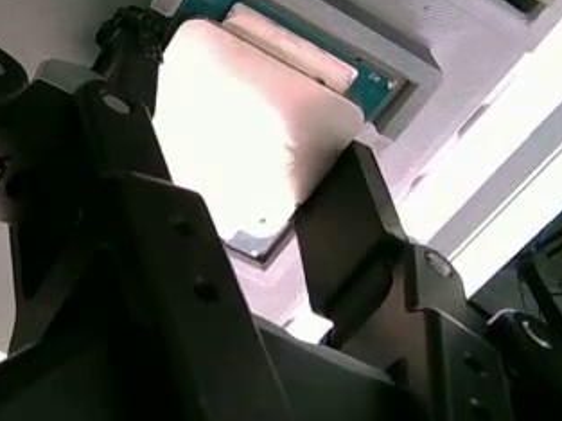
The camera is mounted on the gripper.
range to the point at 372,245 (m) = 0.134
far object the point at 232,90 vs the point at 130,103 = point at 232,90
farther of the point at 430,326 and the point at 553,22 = point at 553,22
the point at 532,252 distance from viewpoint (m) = 1.137
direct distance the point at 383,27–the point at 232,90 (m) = 0.033
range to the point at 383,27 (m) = 0.144
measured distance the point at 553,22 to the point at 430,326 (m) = 0.060
